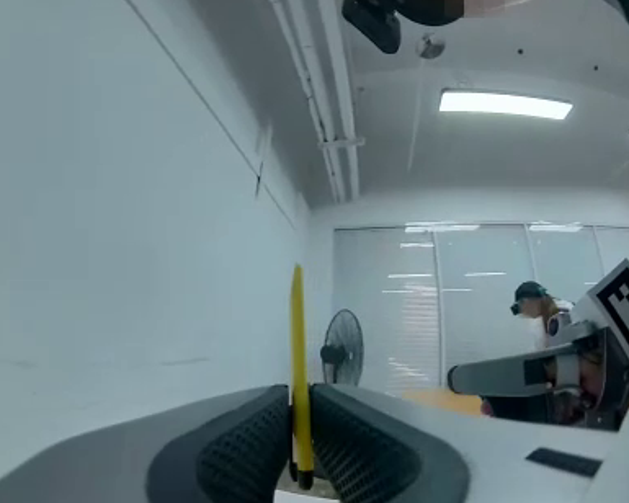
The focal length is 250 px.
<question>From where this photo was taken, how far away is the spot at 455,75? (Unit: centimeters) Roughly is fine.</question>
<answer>approx. 189 centimeters</answer>
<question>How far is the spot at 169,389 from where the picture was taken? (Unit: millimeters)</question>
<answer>approx. 681 millimeters</answer>
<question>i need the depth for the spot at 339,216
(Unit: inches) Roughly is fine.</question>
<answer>approx. 100 inches</answer>
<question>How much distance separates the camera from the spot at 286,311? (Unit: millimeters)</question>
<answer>approx. 1810 millimeters</answer>
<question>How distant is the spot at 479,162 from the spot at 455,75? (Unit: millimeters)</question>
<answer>approx. 984 millimeters</answer>
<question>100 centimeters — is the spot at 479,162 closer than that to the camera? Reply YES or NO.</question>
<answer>NO</answer>
